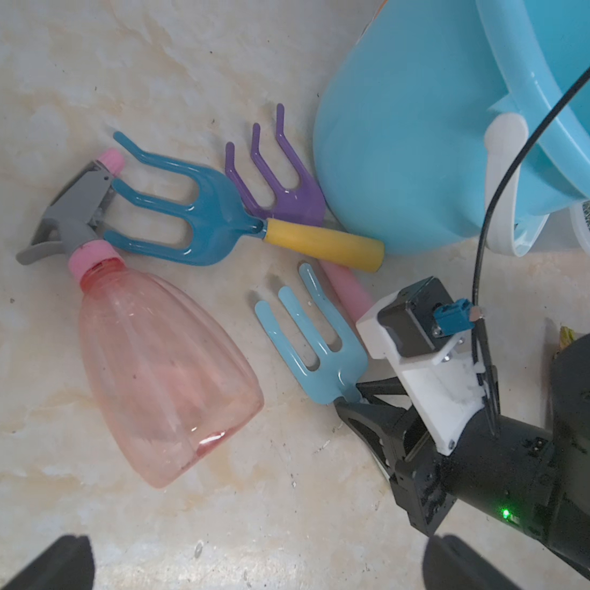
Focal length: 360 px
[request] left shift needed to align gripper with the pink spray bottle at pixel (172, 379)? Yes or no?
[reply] Yes
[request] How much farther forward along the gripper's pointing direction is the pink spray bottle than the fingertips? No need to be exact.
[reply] 4 inches
